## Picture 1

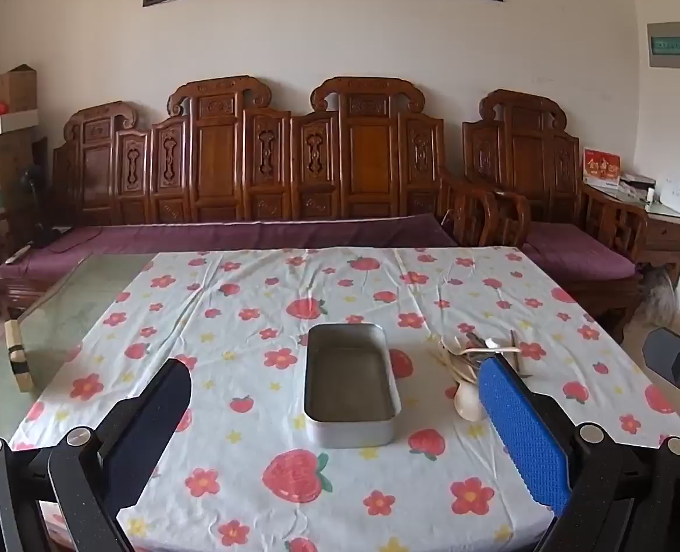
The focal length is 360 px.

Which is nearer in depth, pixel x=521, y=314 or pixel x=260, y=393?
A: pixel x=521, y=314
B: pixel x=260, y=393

B

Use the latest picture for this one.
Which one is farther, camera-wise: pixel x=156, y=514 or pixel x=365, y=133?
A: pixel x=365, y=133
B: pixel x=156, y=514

A

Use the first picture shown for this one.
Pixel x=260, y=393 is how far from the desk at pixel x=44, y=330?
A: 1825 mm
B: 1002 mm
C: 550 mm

C

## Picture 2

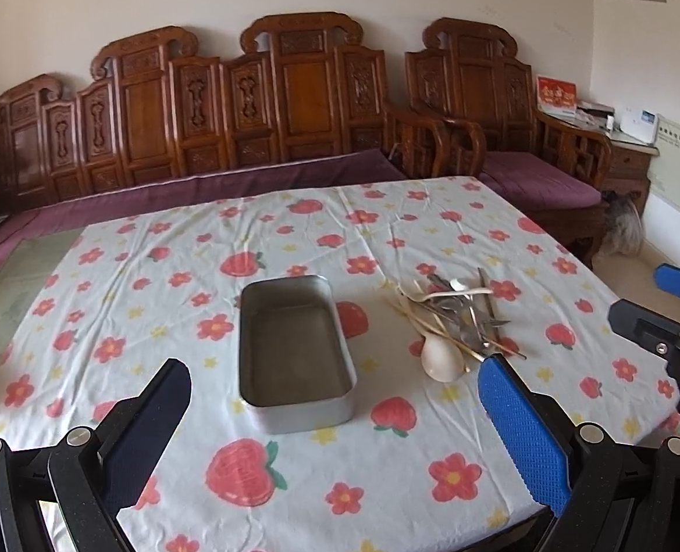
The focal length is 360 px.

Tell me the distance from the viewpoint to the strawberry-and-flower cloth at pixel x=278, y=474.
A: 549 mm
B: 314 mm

B

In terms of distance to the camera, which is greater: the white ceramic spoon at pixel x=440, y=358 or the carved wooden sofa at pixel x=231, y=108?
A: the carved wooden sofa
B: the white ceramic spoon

A

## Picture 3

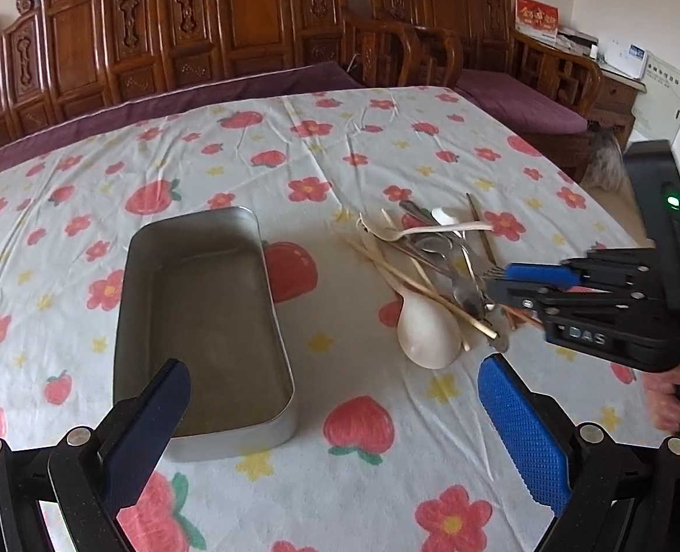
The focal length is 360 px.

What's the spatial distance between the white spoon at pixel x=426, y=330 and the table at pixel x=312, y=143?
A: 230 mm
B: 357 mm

B

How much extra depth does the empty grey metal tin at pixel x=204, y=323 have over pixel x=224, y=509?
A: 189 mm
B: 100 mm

B

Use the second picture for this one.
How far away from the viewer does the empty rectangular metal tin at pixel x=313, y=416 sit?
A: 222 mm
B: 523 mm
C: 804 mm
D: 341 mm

D

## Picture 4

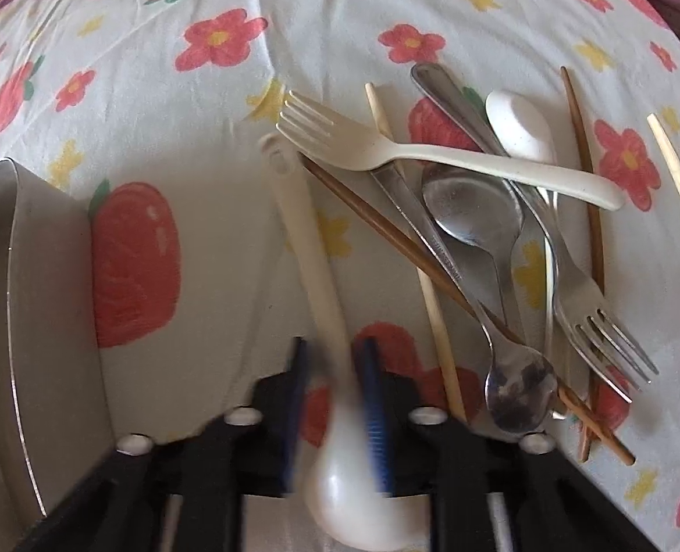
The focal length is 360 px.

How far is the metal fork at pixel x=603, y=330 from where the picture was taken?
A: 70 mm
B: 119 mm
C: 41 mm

B

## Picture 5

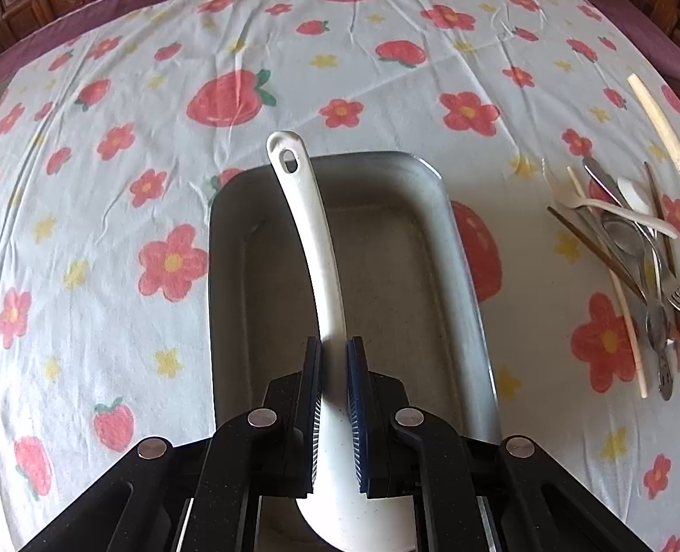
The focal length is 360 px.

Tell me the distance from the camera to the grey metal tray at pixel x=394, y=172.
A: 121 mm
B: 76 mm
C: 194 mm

C

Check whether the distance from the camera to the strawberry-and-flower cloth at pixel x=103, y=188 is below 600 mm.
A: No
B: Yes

B

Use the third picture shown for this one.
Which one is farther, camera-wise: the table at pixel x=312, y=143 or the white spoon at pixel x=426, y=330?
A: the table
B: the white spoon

A

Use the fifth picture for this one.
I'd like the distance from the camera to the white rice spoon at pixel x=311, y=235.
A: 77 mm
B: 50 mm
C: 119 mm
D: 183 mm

C

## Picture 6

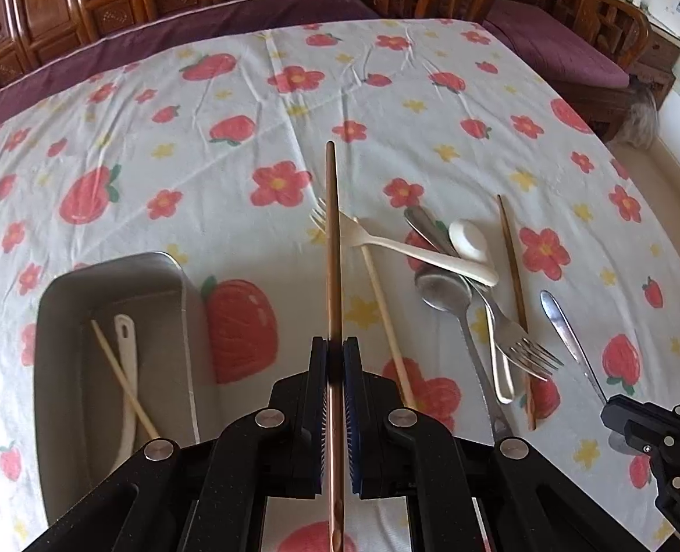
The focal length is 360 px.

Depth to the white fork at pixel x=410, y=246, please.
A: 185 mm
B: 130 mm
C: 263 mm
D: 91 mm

C

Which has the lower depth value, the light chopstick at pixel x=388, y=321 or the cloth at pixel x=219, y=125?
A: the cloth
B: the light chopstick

B

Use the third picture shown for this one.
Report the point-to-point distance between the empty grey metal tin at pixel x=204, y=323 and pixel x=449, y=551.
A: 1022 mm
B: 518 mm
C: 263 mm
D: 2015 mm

C

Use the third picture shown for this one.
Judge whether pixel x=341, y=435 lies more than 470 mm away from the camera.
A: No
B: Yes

A

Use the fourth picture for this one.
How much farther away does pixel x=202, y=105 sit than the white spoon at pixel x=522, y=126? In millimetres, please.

25 mm.

